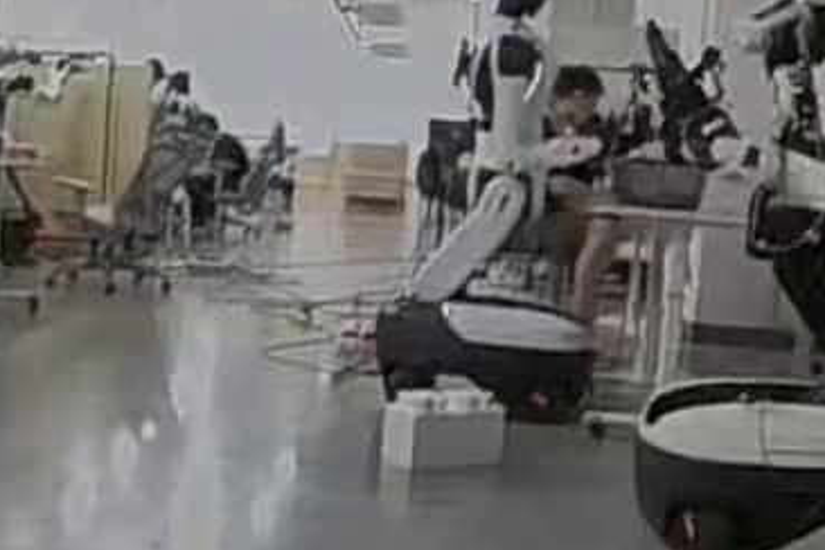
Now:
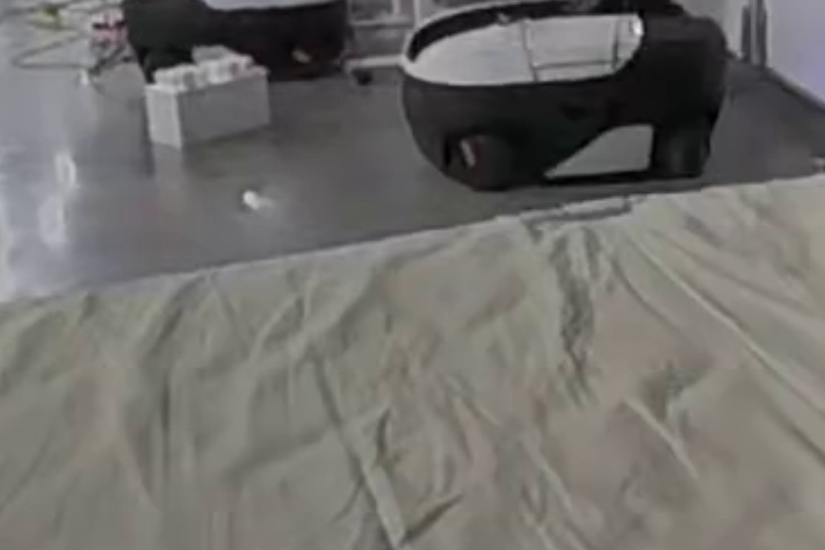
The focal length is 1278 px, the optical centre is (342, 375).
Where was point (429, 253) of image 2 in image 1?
out of view
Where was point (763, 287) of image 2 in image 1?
out of view
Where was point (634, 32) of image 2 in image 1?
out of view
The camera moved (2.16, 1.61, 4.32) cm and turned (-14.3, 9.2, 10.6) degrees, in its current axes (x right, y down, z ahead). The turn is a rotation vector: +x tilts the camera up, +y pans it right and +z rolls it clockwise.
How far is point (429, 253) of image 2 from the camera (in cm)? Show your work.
Same point in image 1: out of view, so can't triangulate
Depth ≈ 98.7 cm
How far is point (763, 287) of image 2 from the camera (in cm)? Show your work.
Same point in image 1: out of view, so can't triangulate
Depth ≈ 86.2 cm
